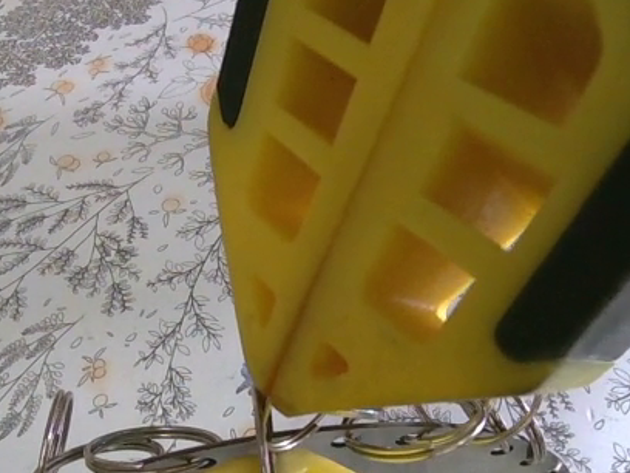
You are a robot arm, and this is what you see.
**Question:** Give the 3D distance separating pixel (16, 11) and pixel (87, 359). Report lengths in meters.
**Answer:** It comes to 0.293m.

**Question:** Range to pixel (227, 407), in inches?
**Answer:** 9.3in, roughly.

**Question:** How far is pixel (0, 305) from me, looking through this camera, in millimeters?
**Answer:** It's roughly 260mm from the lens.

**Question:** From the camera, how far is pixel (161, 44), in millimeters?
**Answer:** The depth is 395mm.

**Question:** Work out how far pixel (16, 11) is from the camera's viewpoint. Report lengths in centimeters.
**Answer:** The camera is 41.4cm from pixel (16, 11).

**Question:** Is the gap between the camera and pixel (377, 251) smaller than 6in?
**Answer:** yes

